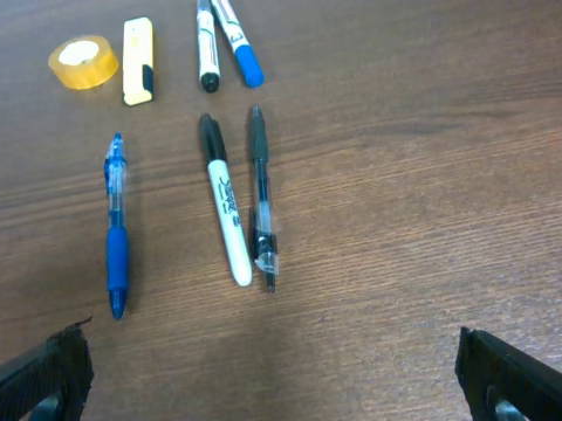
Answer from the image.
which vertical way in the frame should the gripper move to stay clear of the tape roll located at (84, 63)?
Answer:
down
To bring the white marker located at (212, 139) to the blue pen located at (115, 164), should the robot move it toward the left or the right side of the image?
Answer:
left
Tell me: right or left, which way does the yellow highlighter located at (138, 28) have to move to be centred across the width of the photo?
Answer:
right
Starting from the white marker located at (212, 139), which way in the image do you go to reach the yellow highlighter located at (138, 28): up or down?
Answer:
up
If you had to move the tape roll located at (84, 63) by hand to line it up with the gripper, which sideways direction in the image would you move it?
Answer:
right
